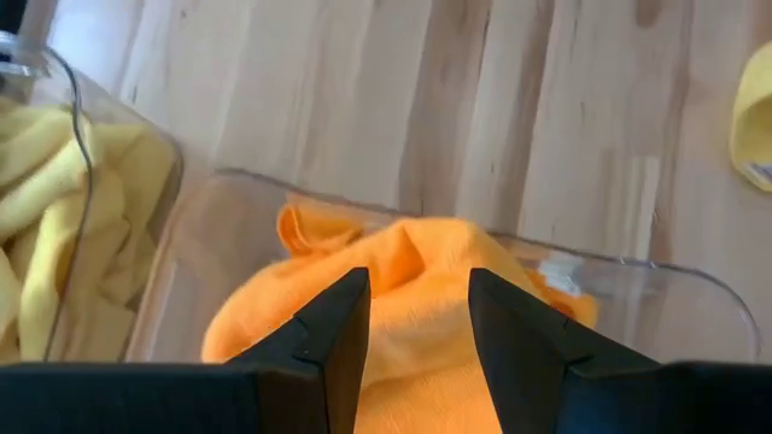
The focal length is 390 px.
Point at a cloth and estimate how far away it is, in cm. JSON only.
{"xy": [752, 119], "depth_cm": 24.2}
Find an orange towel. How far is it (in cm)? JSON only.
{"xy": [425, 312], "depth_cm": 18.9}
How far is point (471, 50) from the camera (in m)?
0.285
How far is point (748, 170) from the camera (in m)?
0.260
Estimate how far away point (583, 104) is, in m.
0.277
